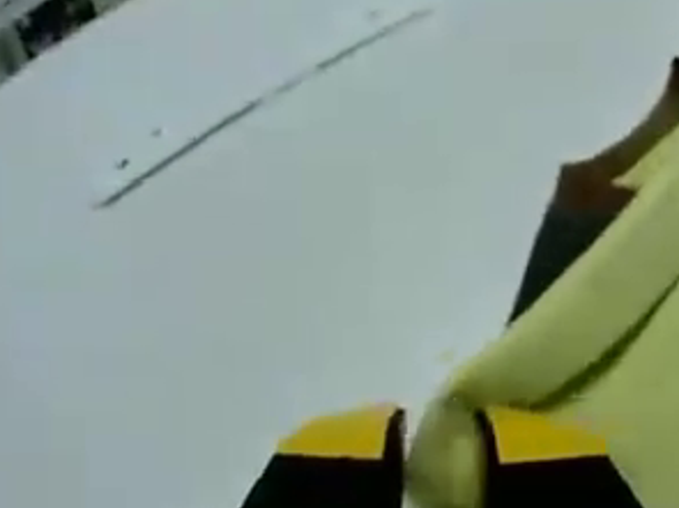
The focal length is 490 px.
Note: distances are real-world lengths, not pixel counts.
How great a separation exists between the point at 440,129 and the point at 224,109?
0.533 feet

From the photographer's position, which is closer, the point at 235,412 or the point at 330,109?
the point at 235,412

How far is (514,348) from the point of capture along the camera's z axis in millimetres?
126

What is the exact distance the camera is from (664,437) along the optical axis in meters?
0.117

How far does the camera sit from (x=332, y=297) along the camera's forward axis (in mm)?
199

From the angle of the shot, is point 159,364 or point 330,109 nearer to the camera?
point 159,364

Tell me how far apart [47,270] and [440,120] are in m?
0.258

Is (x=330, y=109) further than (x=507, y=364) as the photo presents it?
Yes

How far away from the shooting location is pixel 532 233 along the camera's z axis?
188mm

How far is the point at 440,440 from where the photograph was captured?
0.377 ft

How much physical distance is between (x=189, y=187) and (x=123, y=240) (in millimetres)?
51

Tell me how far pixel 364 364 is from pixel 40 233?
0.859 feet

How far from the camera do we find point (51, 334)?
0.768 ft

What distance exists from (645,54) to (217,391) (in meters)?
0.309

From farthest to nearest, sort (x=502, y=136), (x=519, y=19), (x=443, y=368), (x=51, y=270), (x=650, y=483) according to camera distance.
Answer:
(x=519, y=19)
(x=51, y=270)
(x=502, y=136)
(x=443, y=368)
(x=650, y=483)

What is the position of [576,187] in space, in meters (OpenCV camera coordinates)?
(0.101, -0.028, 0.190)

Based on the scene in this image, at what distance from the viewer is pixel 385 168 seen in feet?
0.789

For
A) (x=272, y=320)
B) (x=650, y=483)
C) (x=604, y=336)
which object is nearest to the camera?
(x=650, y=483)

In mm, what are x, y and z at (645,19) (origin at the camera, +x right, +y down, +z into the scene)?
(220, -172, 277)

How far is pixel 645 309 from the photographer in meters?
0.142

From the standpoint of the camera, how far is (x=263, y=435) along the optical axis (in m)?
0.168

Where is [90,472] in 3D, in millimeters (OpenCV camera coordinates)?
(-110, 93, 175)

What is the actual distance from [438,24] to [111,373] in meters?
0.319
